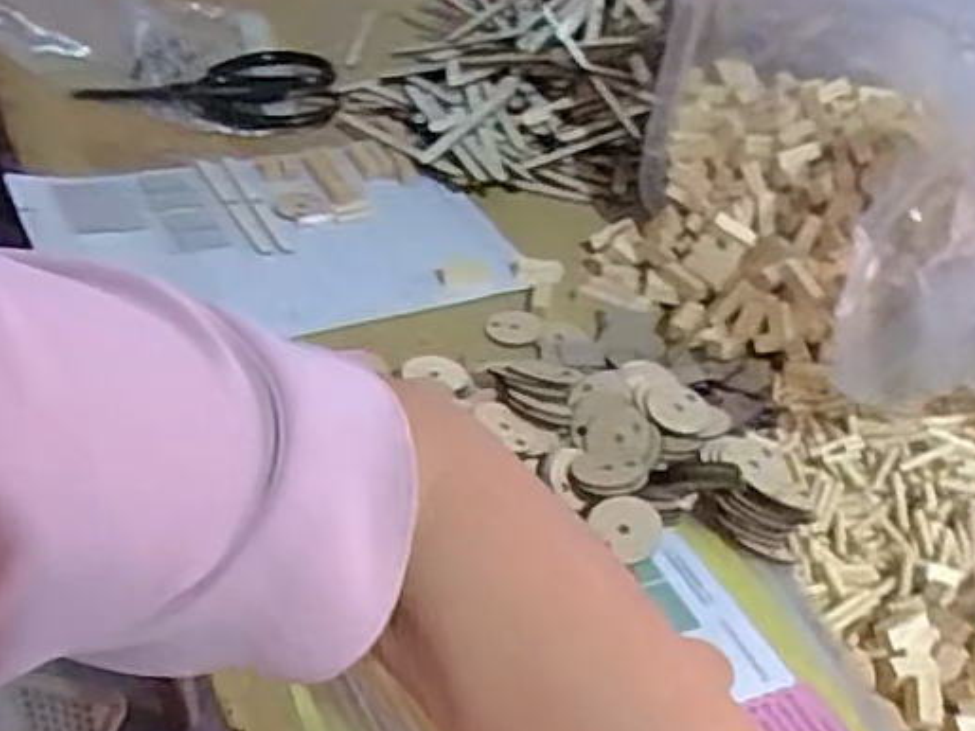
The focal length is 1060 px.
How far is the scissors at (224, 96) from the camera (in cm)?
77.7
